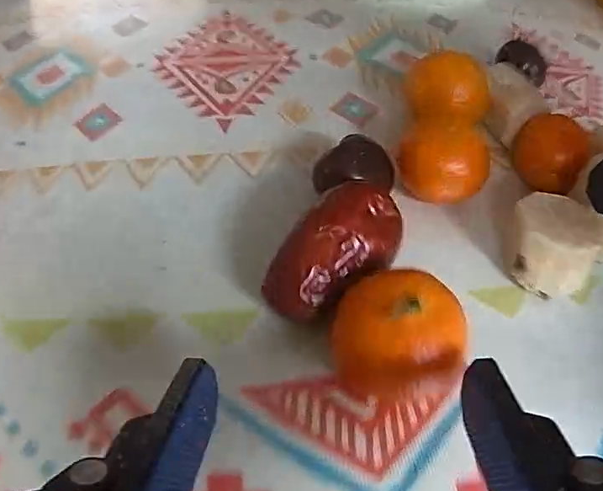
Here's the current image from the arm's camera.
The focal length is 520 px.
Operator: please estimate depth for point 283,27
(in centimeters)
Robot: about 26.8 centimeters
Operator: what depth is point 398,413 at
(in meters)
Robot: about 0.138 meters
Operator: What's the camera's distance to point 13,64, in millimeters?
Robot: about 240 millimeters
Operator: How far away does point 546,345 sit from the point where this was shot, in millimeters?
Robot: about 152 millimeters
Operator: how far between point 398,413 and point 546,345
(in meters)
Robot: about 0.056 meters
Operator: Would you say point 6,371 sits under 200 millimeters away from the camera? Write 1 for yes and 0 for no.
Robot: 1
